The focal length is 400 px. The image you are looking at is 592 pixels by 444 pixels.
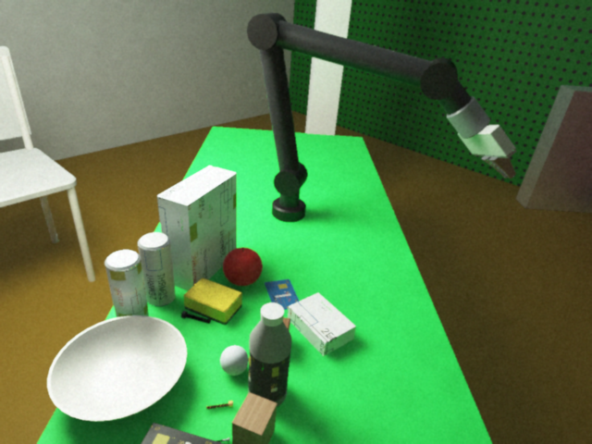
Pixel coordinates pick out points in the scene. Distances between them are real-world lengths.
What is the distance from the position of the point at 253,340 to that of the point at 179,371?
132mm

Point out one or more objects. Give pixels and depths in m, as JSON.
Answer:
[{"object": "card", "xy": [281, 292], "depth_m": 0.806}, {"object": "bottle", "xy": [270, 355], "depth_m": 0.530}, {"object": "can", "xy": [127, 284], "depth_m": 0.645}, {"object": "bowl", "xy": [117, 368], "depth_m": 0.623}]

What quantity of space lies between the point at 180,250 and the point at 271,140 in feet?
2.96

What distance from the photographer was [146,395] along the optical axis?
58.7 cm

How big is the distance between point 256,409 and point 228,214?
0.41 m

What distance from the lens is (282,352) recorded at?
53.5 cm

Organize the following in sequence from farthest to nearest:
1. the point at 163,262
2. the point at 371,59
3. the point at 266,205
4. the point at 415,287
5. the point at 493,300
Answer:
the point at 493,300, the point at 266,205, the point at 415,287, the point at 371,59, the point at 163,262

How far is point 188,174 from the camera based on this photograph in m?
1.24

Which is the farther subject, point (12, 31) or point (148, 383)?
point (12, 31)

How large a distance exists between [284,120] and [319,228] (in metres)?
0.28

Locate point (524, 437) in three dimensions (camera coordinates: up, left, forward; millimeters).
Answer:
(-655, -697, 1233)

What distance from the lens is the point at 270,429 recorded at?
535mm

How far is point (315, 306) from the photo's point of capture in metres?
0.73

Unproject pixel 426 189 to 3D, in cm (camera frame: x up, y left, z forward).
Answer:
(22.1, -87.9, 272.0)

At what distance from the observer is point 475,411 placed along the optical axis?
24.04 inches

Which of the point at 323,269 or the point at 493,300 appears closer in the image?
the point at 323,269

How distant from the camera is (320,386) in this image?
62.8 centimetres

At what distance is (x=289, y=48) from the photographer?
85.4 cm
